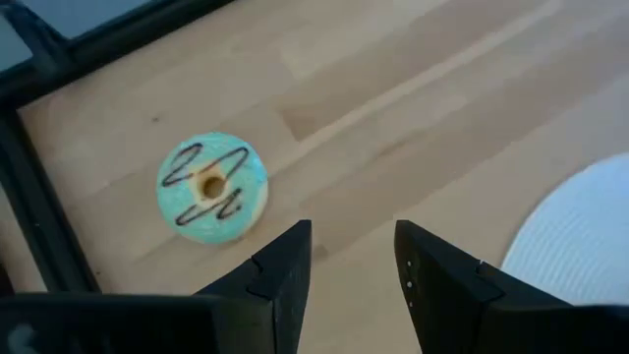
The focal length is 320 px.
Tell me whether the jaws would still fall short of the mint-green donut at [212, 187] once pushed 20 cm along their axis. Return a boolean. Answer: False
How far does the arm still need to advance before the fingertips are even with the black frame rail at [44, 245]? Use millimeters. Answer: Approx. 101 mm
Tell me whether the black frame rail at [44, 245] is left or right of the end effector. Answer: Left
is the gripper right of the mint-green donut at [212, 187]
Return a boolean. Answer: True
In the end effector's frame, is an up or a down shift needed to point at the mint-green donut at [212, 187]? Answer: Down
